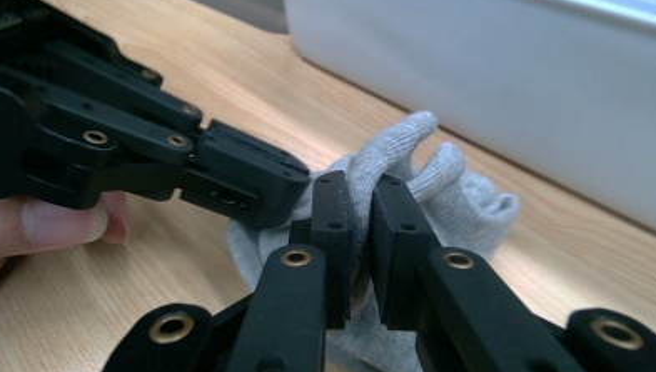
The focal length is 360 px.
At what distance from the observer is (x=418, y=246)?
7.4cm

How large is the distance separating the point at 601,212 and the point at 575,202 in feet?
0.036

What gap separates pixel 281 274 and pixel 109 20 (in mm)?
294

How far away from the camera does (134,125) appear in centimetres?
10.5

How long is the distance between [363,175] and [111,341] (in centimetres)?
10.9

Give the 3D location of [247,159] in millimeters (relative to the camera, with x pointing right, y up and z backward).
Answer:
(-22, 7, -101)

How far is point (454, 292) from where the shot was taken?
0.198 ft

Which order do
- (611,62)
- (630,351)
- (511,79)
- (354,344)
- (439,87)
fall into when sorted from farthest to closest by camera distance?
(439,87), (511,79), (611,62), (354,344), (630,351)

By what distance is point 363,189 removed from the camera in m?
0.097

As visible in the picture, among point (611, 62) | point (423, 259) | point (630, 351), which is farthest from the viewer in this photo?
point (611, 62)

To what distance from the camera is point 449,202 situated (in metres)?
0.119

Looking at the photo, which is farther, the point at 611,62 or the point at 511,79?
the point at 511,79

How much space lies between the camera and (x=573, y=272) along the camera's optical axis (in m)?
0.142

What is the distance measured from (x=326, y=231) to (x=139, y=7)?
0.294m

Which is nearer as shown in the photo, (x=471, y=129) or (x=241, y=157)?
(x=241, y=157)

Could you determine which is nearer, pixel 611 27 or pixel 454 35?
pixel 611 27

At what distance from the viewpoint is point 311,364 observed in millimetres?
46

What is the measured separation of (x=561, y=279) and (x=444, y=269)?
0.341ft

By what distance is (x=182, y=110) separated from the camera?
0.113 metres

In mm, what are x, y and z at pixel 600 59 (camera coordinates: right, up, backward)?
(92, 43, -123)

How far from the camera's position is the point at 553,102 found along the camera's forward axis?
14.3cm

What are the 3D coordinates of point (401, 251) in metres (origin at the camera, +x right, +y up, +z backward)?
(0.015, -0.013, -0.074)
